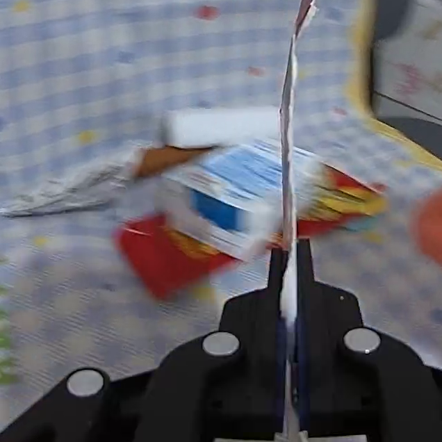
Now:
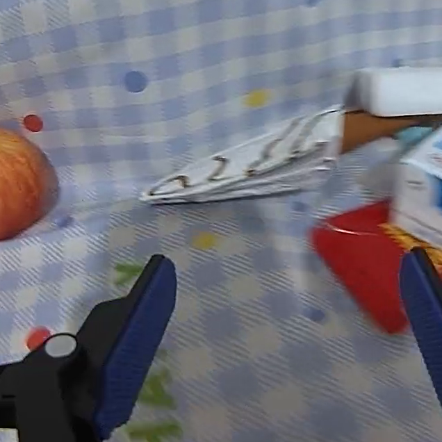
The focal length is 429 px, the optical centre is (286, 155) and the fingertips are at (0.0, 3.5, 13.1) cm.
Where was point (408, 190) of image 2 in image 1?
[173, 199]
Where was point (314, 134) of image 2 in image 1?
[118, 161]
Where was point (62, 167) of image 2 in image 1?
out of view
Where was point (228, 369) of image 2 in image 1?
[48, 323]
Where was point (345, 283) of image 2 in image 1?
[134, 267]
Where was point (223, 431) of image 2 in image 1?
[42, 362]
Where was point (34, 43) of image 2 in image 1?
out of view
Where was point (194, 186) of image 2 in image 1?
[35, 202]
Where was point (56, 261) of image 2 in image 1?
out of view
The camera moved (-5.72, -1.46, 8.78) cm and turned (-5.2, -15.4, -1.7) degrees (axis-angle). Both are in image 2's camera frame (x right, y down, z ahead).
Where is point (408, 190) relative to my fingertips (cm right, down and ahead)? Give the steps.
In image 1: (173, 199)
Lens distortion: small
Corrected for the turn = (173, 199) rotated by (5.2, 15.4, 1.7) degrees = (290, 157)
Parallax in x = 290 - 408 = -118 px
Pixels from centre = 290 - 286 = 4 px
Depth = (focal length * move right - pixels from centre * move ahead) / parallax = (429 * (-5.72) - 4 * 8.78) / (-118) = (-2453.88 - 35.12) / (-118) = -2489 / (-118) = 21.1 cm
Right of the camera ~ 6.2 cm
Down from the camera ~ 1.8 cm
From the fingertips = (right, down, depth) - fingertips = (6.2, 1.8, 21.1) - (0.0, 3.5, 13.1) = (6.2, -1.7, 8.0) cm
Between the fingers? no
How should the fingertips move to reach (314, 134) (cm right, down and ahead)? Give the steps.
In image 1: (118, 161)
Lens distortion: too large to triangulate
Depth by eye ~ 23.7 cm
Right of the camera = (x - centre x) * depth / focal length = (314 - 286) * 23.7 / 429 = 1.5 cm
Down from the camera = (y - centre y) * depth / focal length = (134 - 155) * 23.7 / 429 = -1.2 cm
From the fingertips = (right, down, depth) - fingertips = (1.5, -1.2, 23.7) - (0.0, 3.5, 13.1) = (1.5, -4.7, 10.6) cm
Between the fingers? no
